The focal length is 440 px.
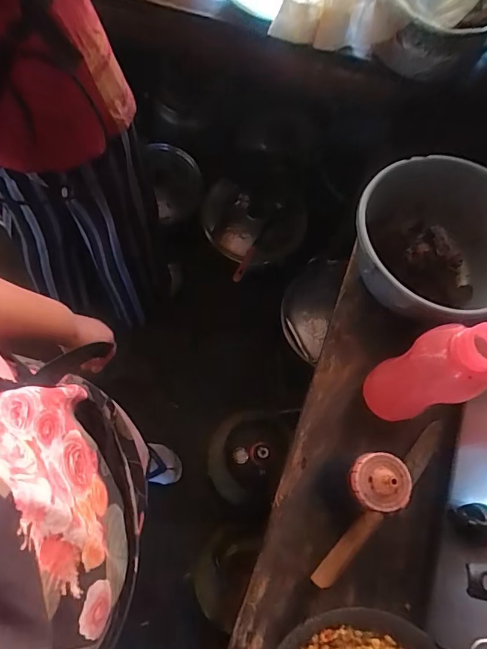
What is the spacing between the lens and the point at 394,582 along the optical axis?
0.536m

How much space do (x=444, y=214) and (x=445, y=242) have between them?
10.1cm

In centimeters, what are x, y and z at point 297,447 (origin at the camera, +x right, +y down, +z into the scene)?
(7.3, 17.0, 59.7)

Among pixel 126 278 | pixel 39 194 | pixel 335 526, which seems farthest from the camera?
pixel 126 278

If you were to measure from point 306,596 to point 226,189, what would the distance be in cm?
113.7

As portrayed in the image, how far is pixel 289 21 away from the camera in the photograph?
0.656m

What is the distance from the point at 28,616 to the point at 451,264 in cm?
61.2

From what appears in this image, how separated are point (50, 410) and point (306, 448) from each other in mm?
395

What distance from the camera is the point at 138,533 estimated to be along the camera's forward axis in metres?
0.364

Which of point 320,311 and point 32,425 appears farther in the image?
point 320,311

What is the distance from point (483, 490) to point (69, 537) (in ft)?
1.569

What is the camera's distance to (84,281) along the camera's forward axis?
1269mm

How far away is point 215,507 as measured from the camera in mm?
1192

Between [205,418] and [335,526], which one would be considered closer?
[335,526]

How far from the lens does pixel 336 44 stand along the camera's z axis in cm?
69.6

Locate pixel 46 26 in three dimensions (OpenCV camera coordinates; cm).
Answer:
(-23.5, -35.2, 53.3)

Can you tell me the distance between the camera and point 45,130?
1.980 feet

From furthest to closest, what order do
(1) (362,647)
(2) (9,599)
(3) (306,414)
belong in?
(3) (306,414) → (1) (362,647) → (2) (9,599)

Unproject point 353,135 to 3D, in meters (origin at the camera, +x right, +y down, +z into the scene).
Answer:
(0.320, -0.547, 1.332)

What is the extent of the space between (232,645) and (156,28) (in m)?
0.903

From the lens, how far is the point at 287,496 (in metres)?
0.572

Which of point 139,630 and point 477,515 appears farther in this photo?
point 139,630

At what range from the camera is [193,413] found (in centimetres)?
132.2
